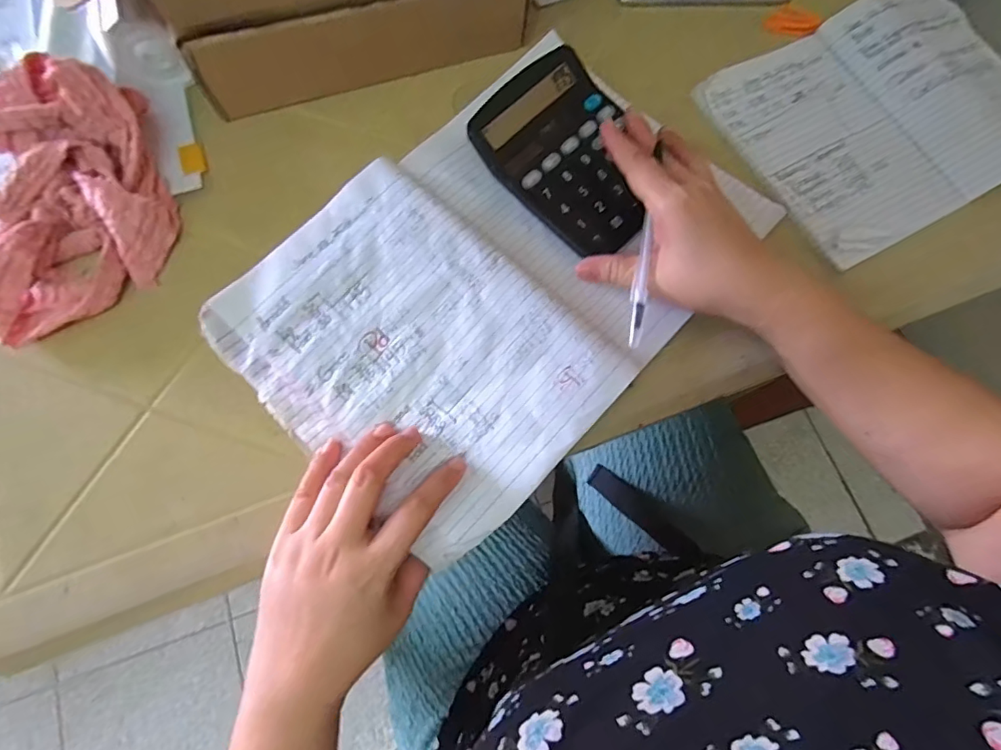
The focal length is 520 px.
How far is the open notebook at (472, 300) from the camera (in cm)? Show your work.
Opposite edges: (205, 338), (559, 33)
Physical size ≈ 33.8 cm
Apparent size = sqrt((559 - 205)^2 + (338 - 33)^2) = 467 px
Distance from the camera = focal length * physical size / apparent size = 520 * 33.8 / 467 = 37.6 cm
